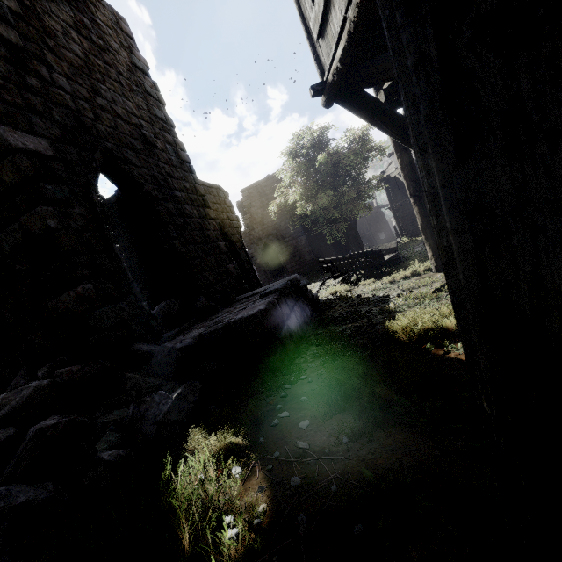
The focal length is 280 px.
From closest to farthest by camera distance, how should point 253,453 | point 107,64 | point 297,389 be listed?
1. point 253,453
2. point 297,389
3. point 107,64

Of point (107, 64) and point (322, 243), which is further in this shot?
point (322, 243)

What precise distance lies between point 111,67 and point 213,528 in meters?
9.95

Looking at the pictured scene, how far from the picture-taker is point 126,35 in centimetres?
888

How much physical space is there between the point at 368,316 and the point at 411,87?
228 inches

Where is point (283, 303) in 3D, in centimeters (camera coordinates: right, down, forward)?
(4, 43, 539)

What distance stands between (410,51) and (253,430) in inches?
114

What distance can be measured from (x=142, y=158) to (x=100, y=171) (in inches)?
63.1

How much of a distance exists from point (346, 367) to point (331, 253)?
2636 centimetres

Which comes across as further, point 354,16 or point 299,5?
point 299,5

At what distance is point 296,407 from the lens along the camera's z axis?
2.94m

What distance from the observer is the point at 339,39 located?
15.3ft

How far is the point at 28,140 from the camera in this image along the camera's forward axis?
14.2 ft

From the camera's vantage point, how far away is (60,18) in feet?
20.3

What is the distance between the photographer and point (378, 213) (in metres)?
39.9

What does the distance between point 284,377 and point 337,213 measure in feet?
58.5

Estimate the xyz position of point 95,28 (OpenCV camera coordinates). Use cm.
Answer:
(-487, -662, 737)

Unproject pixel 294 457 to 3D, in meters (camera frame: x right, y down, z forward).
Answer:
(0.10, 1.34, 2.13)

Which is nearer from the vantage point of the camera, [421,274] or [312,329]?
[312,329]

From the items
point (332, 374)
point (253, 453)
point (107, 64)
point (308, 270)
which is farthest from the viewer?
point (308, 270)

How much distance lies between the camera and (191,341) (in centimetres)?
436

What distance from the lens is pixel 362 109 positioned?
5.95m

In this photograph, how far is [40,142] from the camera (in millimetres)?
4516
